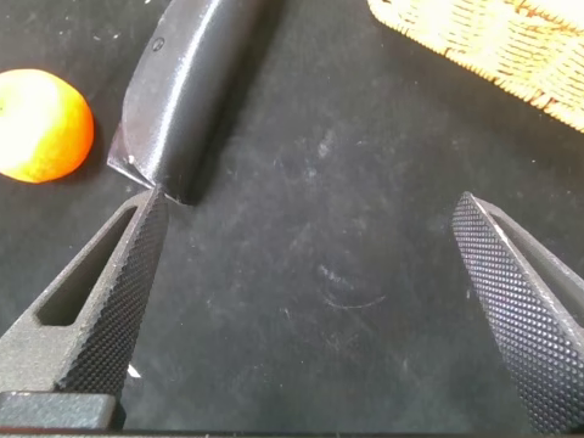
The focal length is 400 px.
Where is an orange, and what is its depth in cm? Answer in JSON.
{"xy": [31, 122], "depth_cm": 24.6}
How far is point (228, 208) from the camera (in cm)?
25.1
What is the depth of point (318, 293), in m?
0.228
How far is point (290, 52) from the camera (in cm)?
26.3
